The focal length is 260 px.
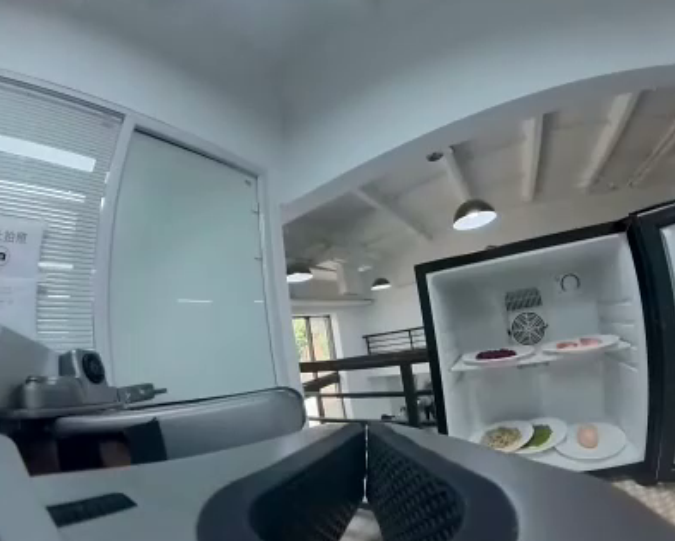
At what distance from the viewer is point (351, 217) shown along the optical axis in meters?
4.978

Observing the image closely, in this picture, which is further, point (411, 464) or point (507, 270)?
point (507, 270)

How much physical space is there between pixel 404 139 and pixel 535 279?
4.023 ft

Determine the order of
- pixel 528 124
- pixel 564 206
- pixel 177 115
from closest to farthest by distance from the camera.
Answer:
pixel 177 115
pixel 528 124
pixel 564 206

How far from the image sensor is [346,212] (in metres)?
4.802

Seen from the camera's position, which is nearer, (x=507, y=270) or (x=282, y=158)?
(x=507, y=270)

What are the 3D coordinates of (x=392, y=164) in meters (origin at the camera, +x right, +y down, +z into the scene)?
(0.344, -0.697, 1.618)

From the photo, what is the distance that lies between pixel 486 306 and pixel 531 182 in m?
4.880

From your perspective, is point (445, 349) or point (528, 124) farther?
point (528, 124)

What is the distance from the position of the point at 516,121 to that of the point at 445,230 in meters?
4.346

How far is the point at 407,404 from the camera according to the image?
4.105ft

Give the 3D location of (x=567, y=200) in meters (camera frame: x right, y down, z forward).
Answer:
(4.530, -1.553, 4.014)

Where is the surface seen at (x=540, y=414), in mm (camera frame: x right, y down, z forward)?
(496, 348, 465)

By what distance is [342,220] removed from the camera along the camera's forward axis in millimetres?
5076

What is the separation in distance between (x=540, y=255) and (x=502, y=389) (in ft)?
1.208

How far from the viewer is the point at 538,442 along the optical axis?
0.370 metres

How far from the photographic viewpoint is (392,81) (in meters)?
1.597

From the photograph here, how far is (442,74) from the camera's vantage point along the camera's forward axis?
54.10 inches

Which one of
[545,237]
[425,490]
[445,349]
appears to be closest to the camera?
[425,490]

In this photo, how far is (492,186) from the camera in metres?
4.301

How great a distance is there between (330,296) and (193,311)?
163.72 inches

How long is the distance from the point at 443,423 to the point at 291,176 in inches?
77.90

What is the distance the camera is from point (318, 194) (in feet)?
6.178
